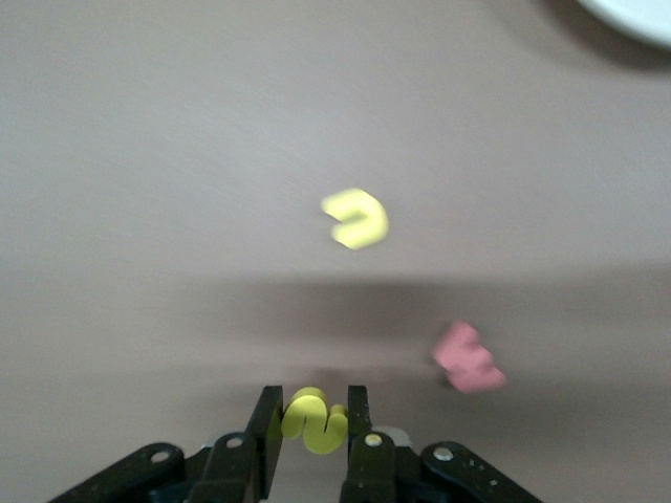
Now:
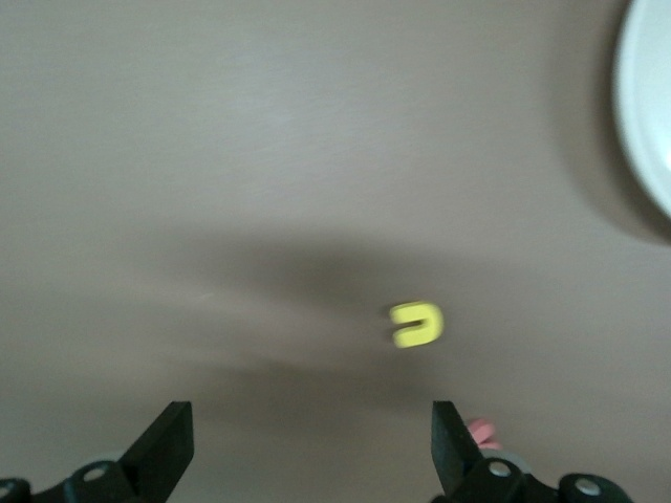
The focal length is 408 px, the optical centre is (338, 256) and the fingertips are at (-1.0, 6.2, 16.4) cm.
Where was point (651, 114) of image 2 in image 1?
out of view
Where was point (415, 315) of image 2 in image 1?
[351, 207]
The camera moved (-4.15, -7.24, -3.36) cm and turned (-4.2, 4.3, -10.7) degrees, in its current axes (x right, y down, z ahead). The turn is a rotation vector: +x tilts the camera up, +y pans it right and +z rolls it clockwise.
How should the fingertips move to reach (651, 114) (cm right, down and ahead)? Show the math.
Match in image 1: out of view, so can't triangulate
Depth by eye ≈ 21.4 cm
Right of the camera ≈ 16.6 cm
Down from the camera ≈ -7.5 cm
Offset = (right, down, depth) - fingertips = (16.6, -7.5, 21.4) - (-1.0, 6.2, 16.4) = (17.6, -13.7, 5.0) cm
Between the fingers? no
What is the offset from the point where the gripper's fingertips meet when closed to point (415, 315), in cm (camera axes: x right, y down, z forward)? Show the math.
Match in image 1: (351, 207)
Lens distortion: small
With the camera's turn undone = (351, 207) rotated by (4.2, -4.3, 10.7) degrees = (332, 177)
Disparity in y = 177 - 315 = -138 px
Pixels from centre = 177 - 256 = -79 px
Depth = (focal length * move down - pixels from centre * move ahead) / disparity = (408 * (-7.24) - (-79) * (-3.36)) / (-138) = (-2953.92 - 265.44) / (-138) = -3219.36 / (-138) = 23.3 cm
Right of the camera = (x - centre x) * depth / focal length = (415 - 338) * 23.3 / 408 = 4.4 cm
Down from the camera = (y - centre y) * depth / focal length = (315 - 256) * 23.3 / 408 = 3.4 cm
Offset = (right, down, depth) - fingertips = (4.4, 3.4, 23.3) - (-1.0, 6.2, 16.4) = (5.4, -2.8, 6.9) cm
Between the fingers? no
